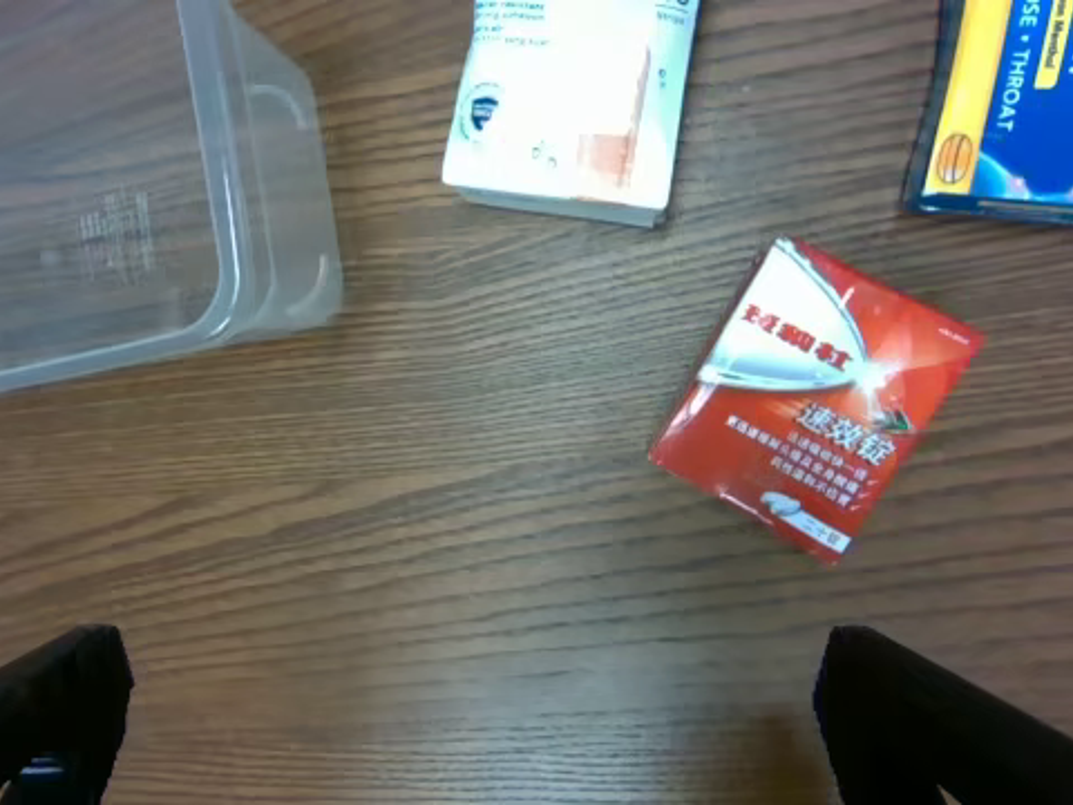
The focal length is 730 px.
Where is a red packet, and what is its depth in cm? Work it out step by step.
Location: (817, 401)
Opposite edges: (748, 512), (879, 284)
Span in the image = √((879 − 748)² + (512 − 284)²) = 263 px
Real span ≈ 8.5 cm
Distance from the camera = focal length × real span ÷ span in the image = 730 × 8.5 ÷ 263 = 23.6 cm
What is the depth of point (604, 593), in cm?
28.9
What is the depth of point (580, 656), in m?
0.294
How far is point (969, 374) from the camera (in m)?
0.249
